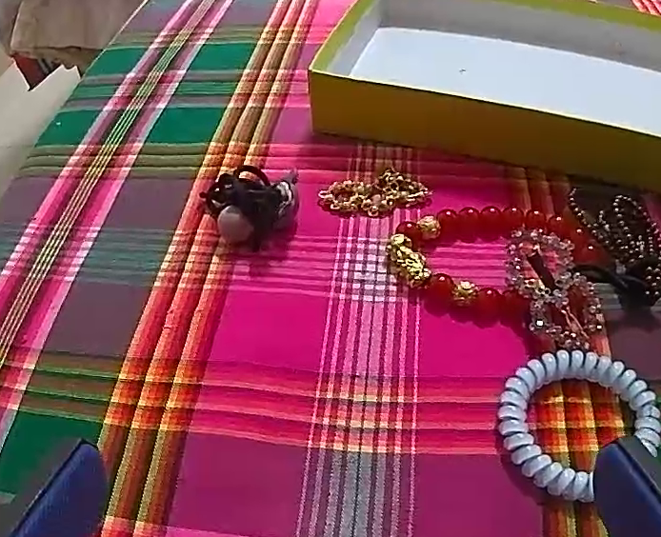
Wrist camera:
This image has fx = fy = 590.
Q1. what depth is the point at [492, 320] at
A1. Somewhere near 20.3 cm.

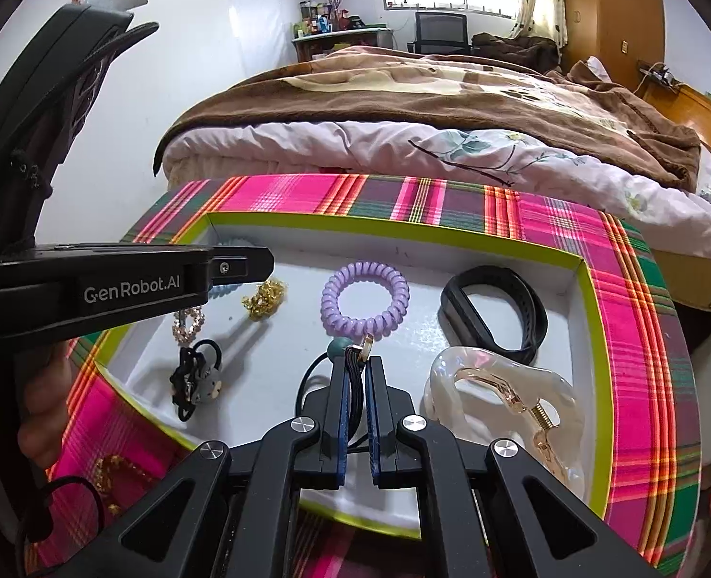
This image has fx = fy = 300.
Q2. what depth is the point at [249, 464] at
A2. Somewhere near 6.2 cm.

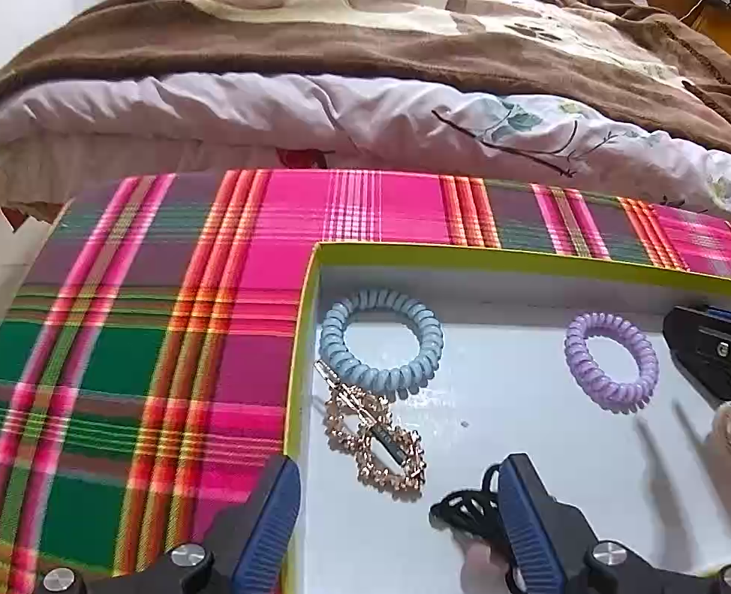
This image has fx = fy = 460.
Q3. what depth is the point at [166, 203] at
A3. Somewhere near 27.1 cm.

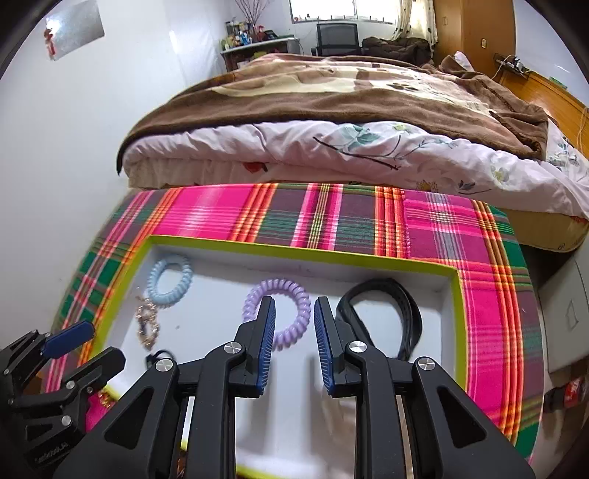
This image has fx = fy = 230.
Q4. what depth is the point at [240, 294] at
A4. Somewhere near 18.0 cm.

